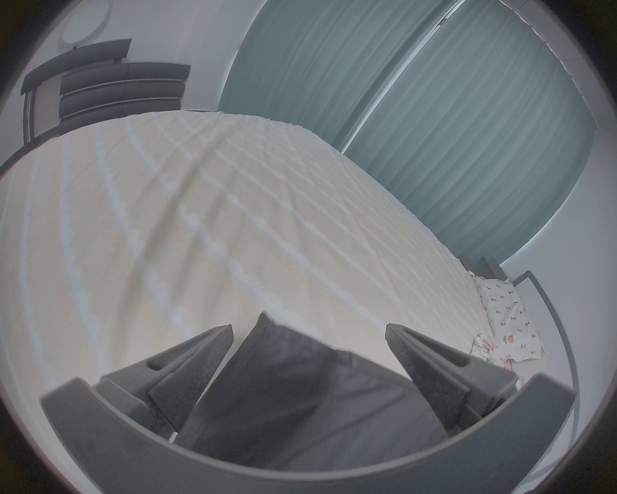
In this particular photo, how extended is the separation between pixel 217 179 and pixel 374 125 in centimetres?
129.1

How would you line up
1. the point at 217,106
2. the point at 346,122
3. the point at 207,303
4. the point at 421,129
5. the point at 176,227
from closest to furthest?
the point at 207,303
the point at 176,227
the point at 421,129
the point at 346,122
the point at 217,106

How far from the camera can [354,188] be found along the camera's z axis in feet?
1.857

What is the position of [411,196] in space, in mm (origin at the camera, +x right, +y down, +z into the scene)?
(827, -408, 1174)

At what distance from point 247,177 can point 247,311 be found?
24.4cm

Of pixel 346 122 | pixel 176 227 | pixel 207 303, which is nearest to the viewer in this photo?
pixel 207 303

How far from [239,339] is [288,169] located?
1.281ft

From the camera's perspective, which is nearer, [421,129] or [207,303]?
[207,303]

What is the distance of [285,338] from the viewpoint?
0.468 ft

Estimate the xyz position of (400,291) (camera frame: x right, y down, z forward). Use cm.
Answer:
(19.0, 9.1, 30.9)

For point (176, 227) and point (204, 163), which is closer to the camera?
point (176, 227)

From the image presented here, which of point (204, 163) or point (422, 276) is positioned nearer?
point (204, 163)

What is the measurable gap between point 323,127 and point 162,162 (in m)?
1.339

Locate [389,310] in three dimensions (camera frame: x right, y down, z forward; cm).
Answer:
(13.8, 10.7, 25.4)

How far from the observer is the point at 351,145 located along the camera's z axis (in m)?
1.175

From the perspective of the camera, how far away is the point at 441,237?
3.982 feet

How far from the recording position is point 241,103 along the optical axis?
52.16 inches

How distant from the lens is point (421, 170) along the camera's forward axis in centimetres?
104.8

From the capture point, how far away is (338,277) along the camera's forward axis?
9.60 inches

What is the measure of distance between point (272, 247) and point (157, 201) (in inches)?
6.43

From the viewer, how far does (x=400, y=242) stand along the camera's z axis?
0.480 meters

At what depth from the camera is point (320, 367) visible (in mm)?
139

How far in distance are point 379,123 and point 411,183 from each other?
0.519m
